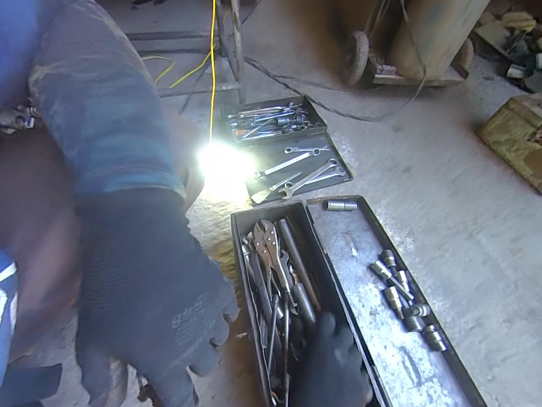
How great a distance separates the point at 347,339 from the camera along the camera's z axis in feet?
1.108

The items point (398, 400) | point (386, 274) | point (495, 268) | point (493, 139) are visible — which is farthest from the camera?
point (493, 139)

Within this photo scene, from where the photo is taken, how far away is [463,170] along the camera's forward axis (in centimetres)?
80.0

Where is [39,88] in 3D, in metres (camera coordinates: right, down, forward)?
(-0.178, -0.088, 0.184)

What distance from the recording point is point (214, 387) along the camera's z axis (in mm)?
447

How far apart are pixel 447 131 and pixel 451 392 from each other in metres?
0.872

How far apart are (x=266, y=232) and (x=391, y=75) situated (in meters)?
0.808

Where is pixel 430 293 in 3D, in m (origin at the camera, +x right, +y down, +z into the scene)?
(0.375, 0.212, 0.566)

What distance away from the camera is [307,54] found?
1179 millimetres

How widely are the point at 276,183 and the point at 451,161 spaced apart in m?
0.618

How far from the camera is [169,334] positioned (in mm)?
159

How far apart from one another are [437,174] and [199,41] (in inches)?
44.96

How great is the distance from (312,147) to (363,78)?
45.2 centimetres

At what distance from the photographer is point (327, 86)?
103.6 centimetres

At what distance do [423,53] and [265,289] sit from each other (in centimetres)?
94.2

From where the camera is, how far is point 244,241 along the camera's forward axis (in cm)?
55.7

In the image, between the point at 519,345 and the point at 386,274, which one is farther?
the point at 519,345

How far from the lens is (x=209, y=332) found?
0.189 m

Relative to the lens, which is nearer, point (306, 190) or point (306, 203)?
point (306, 203)

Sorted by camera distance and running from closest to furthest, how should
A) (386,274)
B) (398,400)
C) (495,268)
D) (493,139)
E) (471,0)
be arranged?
(398,400), (386,274), (495,268), (471,0), (493,139)

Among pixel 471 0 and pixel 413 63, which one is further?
pixel 413 63

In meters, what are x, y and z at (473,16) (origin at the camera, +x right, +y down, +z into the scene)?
(0.614, -0.569, 0.731)

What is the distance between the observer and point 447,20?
2.495 ft
